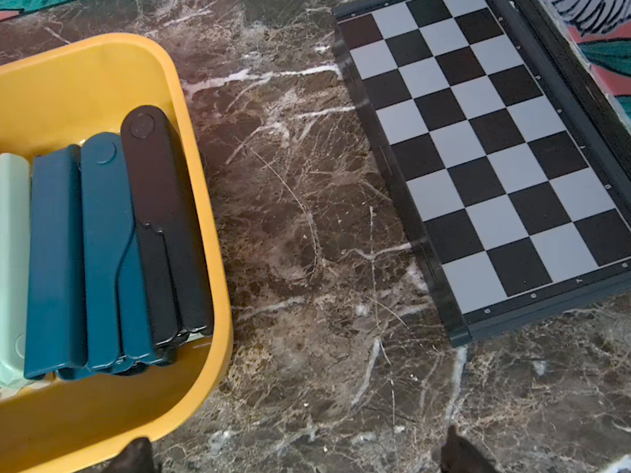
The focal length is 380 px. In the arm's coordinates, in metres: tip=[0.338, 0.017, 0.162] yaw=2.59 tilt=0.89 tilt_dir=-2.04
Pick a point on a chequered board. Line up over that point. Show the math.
Chequered board: at (496, 148)
Going straight down, the gripper lands at: (319, 434)
Gap right in the image ≈ 0.120 m
Gap up in the image ≈ 0.160 m
Image right, in the arm's axes = (cos(yaw), sin(yaw)) = (cos(2.59), sin(2.59)) = (-0.852, 0.524)
Image up, in the arm's axes = (-sin(yaw), cos(yaw)) = (-0.524, -0.852)
Move = gap right * image right + gap up * image up = 0.120 * (-0.852, 0.524) + 0.160 * (-0.524, -0.852) = (-0.186, -0.073) m
Target = tip + move = (0.338, 0.017) + (-0.186, -0.073) = (0.152, -0.056) m
Distance to move = sqrt((-0.186)^2 + (-0.073)^2) = 0.200 m
Lined up to begin with (within 0.02 m)? 0.200 >= 0.02, so no
